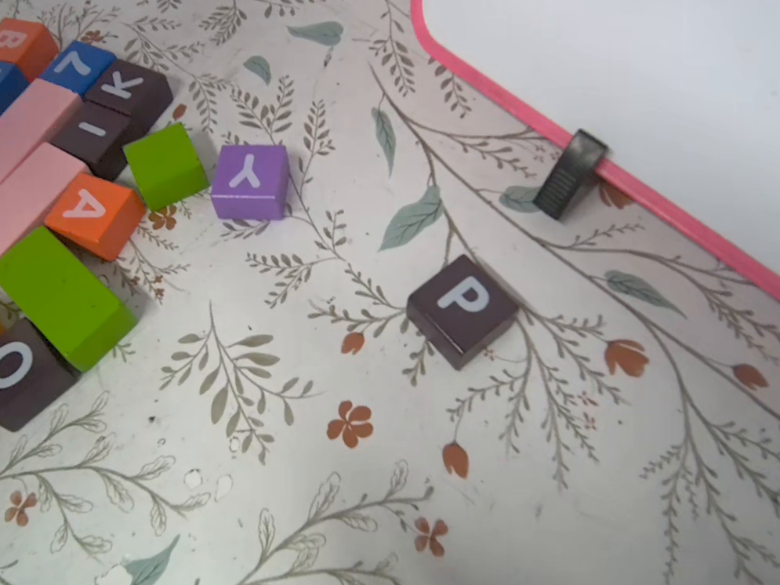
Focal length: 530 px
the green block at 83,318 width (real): 29 millimeters
